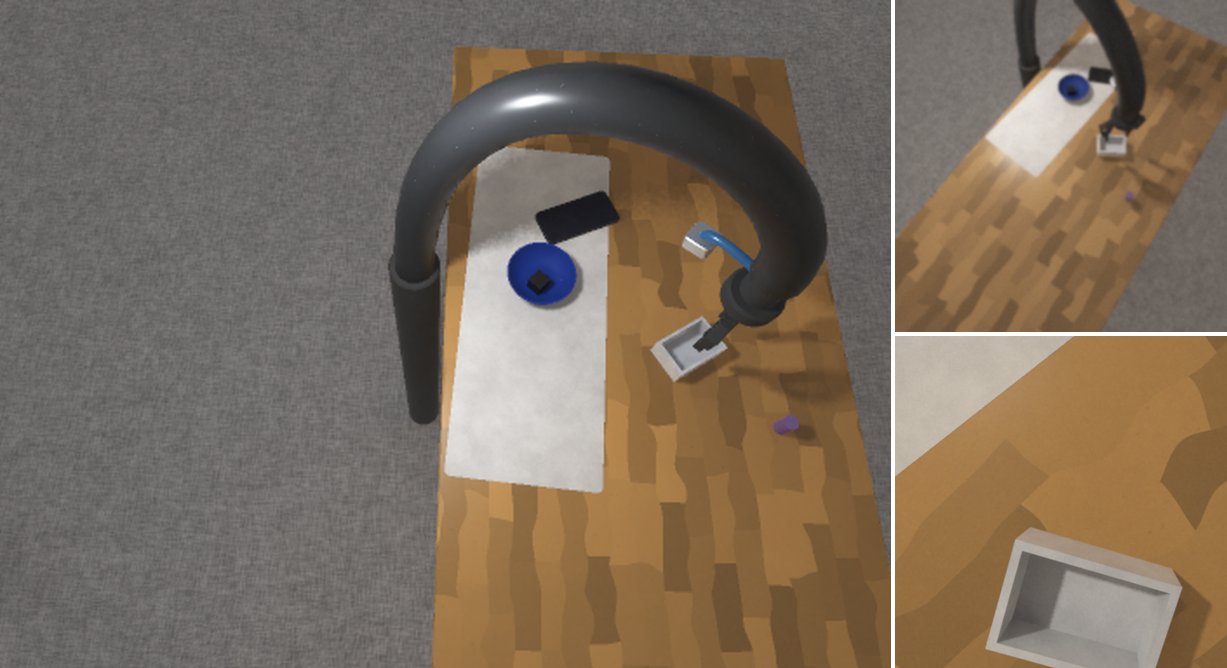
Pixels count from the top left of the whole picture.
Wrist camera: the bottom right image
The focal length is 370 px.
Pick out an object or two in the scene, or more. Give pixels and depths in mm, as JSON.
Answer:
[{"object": "tray", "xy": [1083, 609], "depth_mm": 237}]

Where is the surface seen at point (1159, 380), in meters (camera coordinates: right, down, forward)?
(0.059, -0.072, 0.218)

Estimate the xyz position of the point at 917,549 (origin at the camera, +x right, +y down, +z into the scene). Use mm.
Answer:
(-89, 30, 250)

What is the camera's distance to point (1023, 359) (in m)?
0.227

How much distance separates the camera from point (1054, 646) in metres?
0.221

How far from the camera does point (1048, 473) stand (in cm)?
23.3

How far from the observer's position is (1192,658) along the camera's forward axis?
9.21 inches

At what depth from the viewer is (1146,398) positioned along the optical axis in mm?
220

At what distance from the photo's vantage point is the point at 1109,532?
0.232 m

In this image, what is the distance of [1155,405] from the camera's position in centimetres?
21.9

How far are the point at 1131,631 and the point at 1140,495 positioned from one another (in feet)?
0.288

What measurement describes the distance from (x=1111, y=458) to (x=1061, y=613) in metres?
0.103

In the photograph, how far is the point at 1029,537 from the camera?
21.4 cm

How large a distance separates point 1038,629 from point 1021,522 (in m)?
0.067
